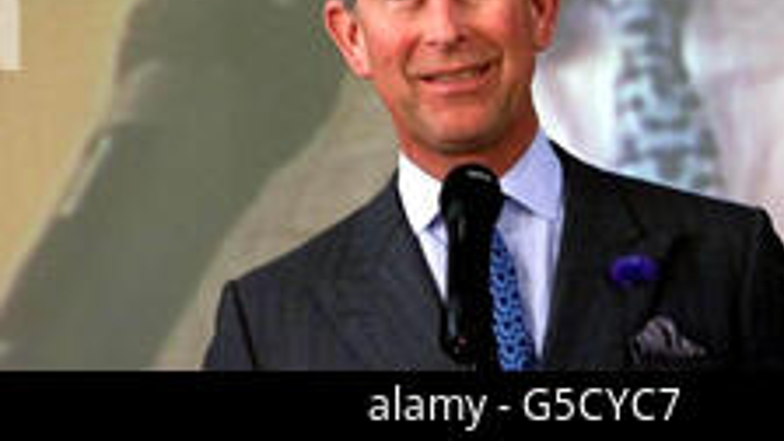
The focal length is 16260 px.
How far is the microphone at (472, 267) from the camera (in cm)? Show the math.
Edge pixels: (471, 165), (471, 368)
Actual size parallel to the image plane ≈ 14.8 cm
Size in the image = 368 - 165 = 203 px
Depth = focal length × actual size / size in the image = 16260 × 14.8 / 203 = 1185.5 cm
